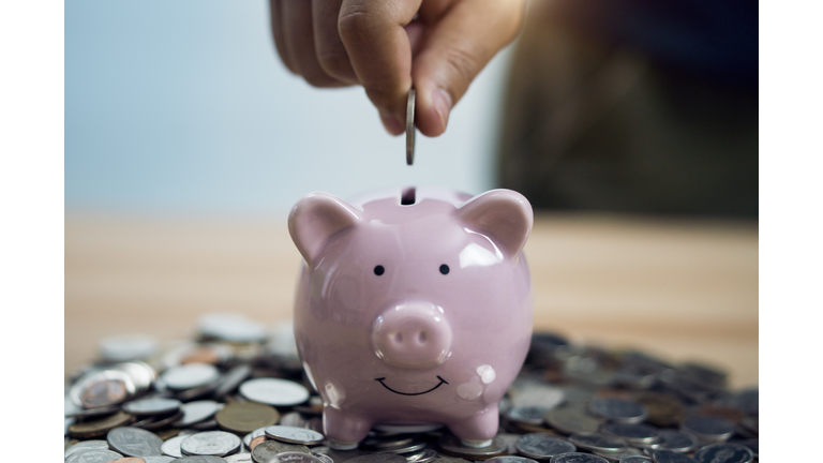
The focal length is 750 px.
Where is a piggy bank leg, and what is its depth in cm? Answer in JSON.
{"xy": [478, 428], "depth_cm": 25.1}
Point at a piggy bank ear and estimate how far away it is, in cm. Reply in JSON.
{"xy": [499, 218], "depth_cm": 23.9}
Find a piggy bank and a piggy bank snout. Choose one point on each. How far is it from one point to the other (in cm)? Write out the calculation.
Piggy bank: pixel (413, 309), depth ≈ 22.3 cm
Piggy bank snout: pixel (412, 335), depth ≈ 22.2 cm
Gap across the image ≈ 0.8 cm
Depth gap = 22.3 - 22.2 = 0.1 cm
Straight-line distance = √(gap across the image² + depth gap²) = √(0.8² + 0.1²) = 0.8 cm
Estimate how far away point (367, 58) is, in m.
0.262
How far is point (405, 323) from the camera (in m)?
0.221
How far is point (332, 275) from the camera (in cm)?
23.6
